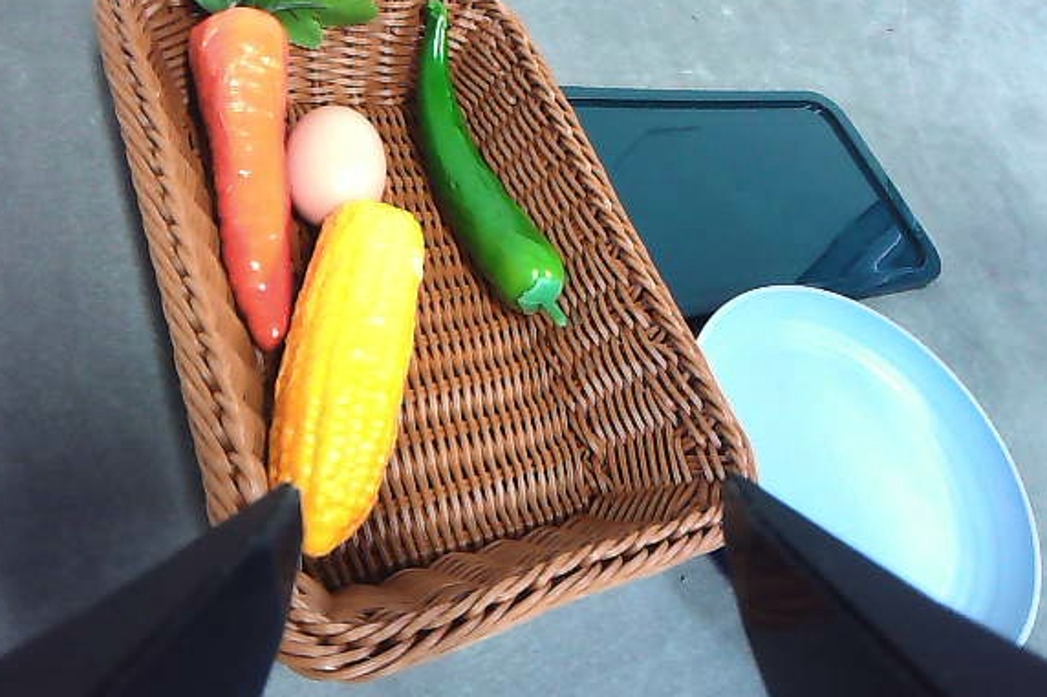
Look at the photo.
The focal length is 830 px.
which one is more distant the corn or the brown wicker basket
the brown wicker basket
Width across the corn, please. In metres, please.
around 0.044 m
which of the carrot and the green pepper does the camera see from farther away
the green pepper
